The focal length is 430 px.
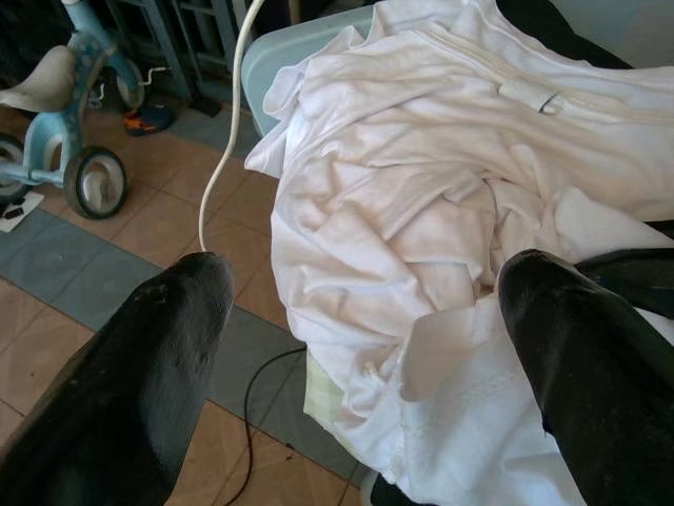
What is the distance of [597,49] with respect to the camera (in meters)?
0.299

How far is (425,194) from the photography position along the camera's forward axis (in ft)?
0.699

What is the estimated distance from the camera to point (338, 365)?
0.747 ft

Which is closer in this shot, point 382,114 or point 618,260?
point 618,260

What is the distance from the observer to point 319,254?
24.2 centimetres

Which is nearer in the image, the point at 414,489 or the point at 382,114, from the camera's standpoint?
the point at 414,489

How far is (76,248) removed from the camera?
39.23 inches

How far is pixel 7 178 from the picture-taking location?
102.4cm

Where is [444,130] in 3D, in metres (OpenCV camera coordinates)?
(0.061, -0.071, 0.247)

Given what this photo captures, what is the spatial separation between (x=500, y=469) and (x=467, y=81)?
23.1 cm

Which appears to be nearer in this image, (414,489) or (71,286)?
(414,489)

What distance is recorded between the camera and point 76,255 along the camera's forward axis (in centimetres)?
98.8

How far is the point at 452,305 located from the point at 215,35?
112.1 centimetres

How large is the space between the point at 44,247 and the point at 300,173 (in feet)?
3.241

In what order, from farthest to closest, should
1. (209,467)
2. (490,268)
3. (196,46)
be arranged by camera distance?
(196,46) → (209,467) → (490,268)

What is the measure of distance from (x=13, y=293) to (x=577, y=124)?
44.56 inches

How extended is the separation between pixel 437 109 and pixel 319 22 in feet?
0.504

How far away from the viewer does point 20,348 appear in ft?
2.930

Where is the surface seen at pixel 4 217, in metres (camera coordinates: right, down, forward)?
(-0.825, -0.083, 1.038)

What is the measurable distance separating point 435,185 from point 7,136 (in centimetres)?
119.5

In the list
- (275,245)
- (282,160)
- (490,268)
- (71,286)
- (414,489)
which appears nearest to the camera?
(414,489)

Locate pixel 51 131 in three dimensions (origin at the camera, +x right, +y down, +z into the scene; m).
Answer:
(-0.683, -0.284, 0.996)

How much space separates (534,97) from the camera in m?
0.267
